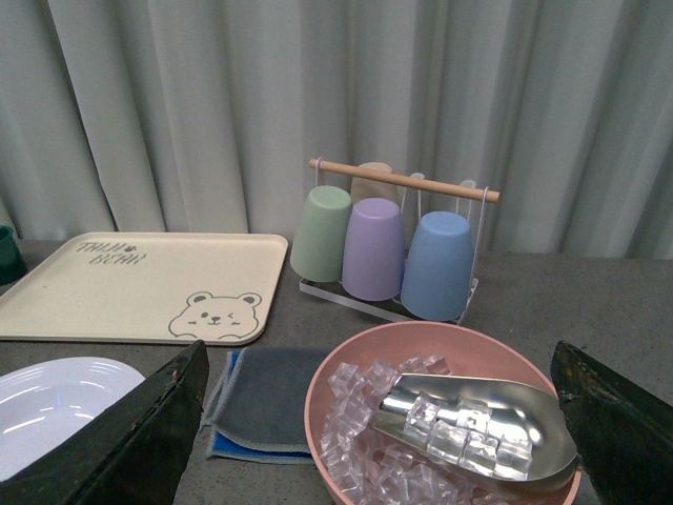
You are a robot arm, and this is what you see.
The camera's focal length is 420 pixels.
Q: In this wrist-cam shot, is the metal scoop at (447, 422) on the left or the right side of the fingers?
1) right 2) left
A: 1) right
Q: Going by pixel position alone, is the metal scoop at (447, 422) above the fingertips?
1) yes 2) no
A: 2) no
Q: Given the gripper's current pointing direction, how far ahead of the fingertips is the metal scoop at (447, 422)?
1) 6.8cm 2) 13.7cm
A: 2) 13.7cm
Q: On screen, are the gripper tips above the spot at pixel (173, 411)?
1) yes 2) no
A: 1) yes
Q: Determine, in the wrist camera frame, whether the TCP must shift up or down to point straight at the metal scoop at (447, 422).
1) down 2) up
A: 1) down
